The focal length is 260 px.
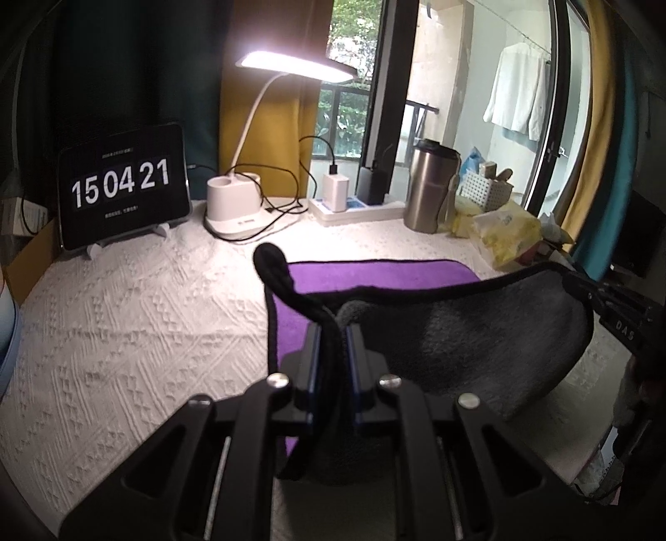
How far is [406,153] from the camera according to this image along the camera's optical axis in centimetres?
220.4

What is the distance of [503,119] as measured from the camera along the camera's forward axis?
1293mm

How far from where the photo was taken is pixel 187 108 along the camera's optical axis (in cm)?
32.4

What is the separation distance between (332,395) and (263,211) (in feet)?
1.251

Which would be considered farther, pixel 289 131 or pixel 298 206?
pixel 298 206

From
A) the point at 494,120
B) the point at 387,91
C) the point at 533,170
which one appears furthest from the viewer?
the point at 494,120

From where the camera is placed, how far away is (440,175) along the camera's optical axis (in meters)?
0.383

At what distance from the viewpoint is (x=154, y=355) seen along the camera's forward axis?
182 mm

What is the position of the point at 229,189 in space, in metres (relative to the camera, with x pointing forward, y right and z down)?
(0.359, -0.156, -0.123)

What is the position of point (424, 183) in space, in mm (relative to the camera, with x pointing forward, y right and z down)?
(402, 161, -148)

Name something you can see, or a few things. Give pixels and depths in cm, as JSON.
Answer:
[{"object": "white desk lamp", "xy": [291, 64], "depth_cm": 20.7}, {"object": "tablet clock", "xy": [123, 185], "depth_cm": 29.3}, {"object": "bumpy white cloth", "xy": [124, 316], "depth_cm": 20.6}, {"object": "yellow curtain", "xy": [266, 108], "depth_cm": 33.5}]

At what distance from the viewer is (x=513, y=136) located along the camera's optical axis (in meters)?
1.406

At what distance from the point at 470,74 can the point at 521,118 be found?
0.842 metres

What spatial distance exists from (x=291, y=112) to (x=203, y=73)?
17.6cm

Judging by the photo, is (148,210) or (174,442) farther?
(148,210)

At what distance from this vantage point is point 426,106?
6.215 ft

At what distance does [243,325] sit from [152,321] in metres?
0.099

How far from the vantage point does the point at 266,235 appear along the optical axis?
38.2cm
